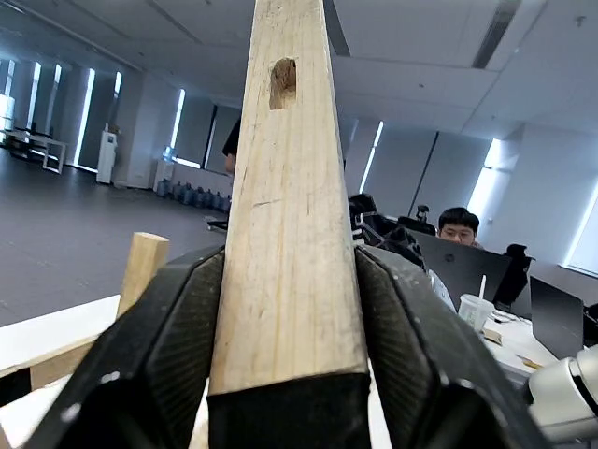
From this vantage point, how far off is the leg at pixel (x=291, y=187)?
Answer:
Roughly 3.9 in.
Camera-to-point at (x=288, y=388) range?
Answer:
Roughly 2.6 in.
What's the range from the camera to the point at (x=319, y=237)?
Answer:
Roughly 3.4 in.
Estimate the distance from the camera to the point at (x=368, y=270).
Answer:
Roughly 3.2 in.
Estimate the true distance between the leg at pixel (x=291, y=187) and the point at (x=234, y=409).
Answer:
Roughly 2.7 in.
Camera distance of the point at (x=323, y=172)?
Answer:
Roughly 3.9 in.
